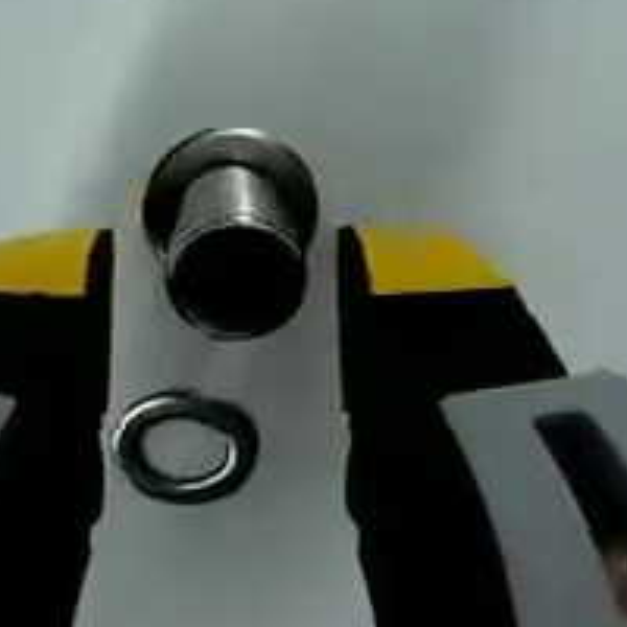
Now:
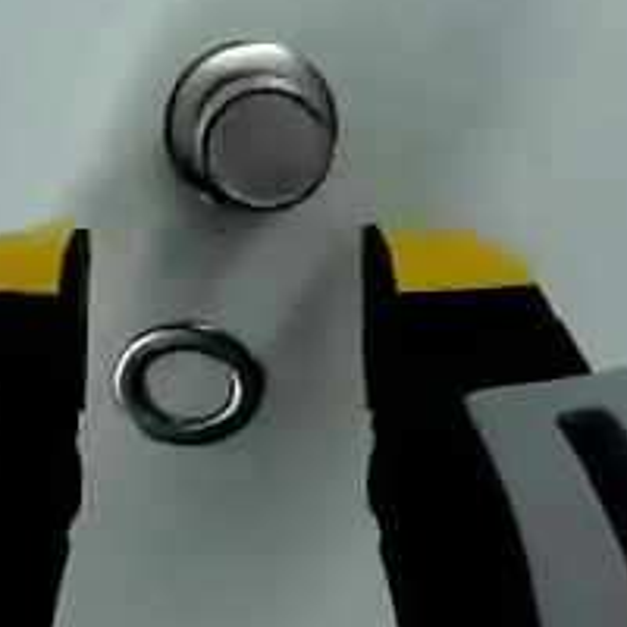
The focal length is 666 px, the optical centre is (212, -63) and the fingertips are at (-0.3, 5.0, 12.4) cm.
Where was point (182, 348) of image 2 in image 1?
[178, 416]
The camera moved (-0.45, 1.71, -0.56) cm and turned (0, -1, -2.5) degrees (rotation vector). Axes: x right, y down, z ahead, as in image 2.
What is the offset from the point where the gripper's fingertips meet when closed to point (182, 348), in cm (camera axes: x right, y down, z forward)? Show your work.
In image 1: (178, 416)
Lens distortion: too large to triangulate
Depth ~ 13.9 cm
Right of the camera ~ -0.7 cm
Down from the camera ~ 10.0 cm
From the fingertips = (right, down, depth) - fingertips = (-0.7, 10.0, 13.9) - (-0.3, 5.0, 12.4) = (-0.4, 5.0, 1.5) cm
If I closed now, would that point be between the fingertips? no
